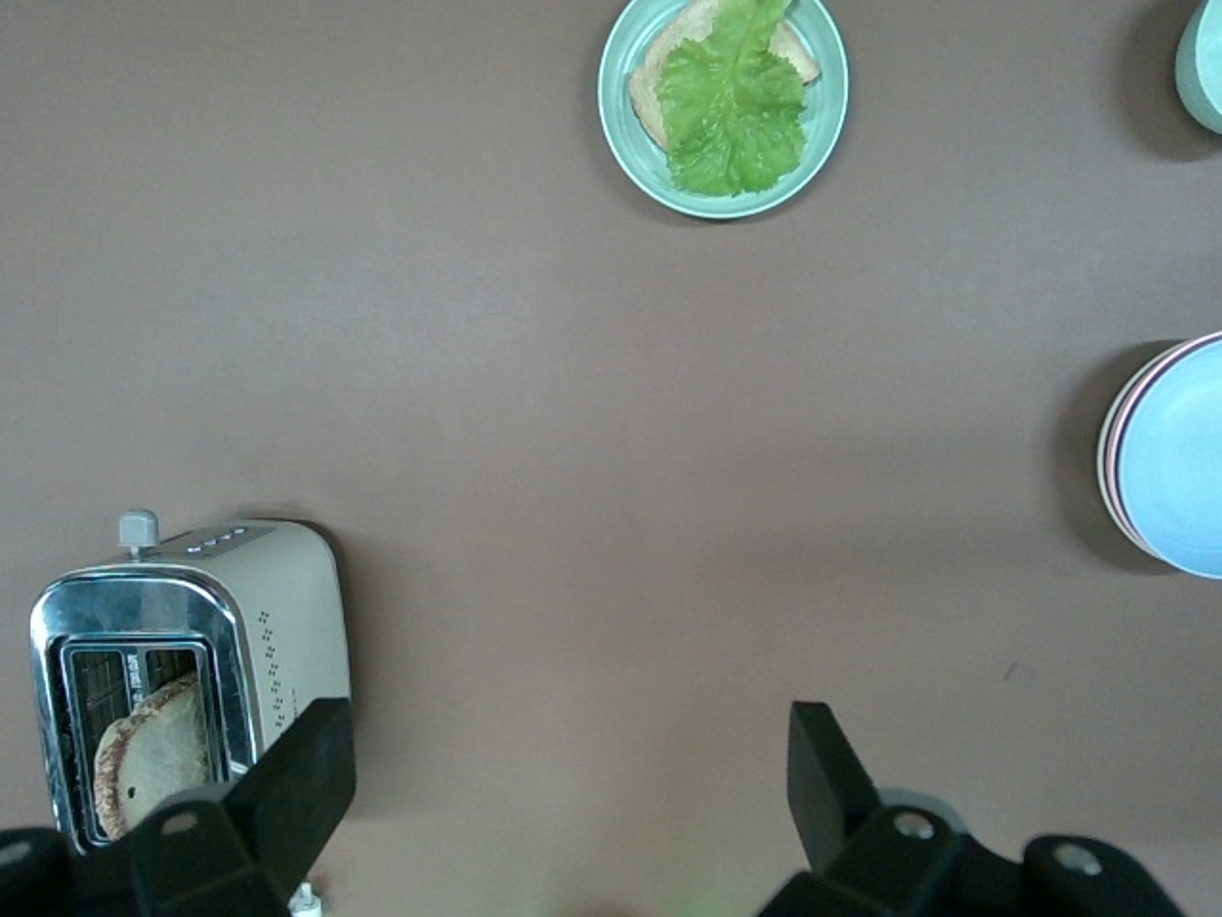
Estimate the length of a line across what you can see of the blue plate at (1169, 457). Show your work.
Actual span ~ 15.8 cm
Edge pixels: (1169, 367), (1169, 562)
Span in the image = 562 - 367 = 195 px
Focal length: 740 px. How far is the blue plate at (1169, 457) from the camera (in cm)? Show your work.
Depth = focal length * actual span / span in the image = 740 * 15.8 / 195 = 60.0 cm
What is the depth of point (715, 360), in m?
0.633
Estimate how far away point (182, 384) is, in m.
0.648
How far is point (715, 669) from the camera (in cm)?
66.8
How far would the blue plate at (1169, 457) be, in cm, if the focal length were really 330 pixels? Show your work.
Depth = focal length * actual span / span in the image = 330 * 15.8 / 195 = 26.7 cm
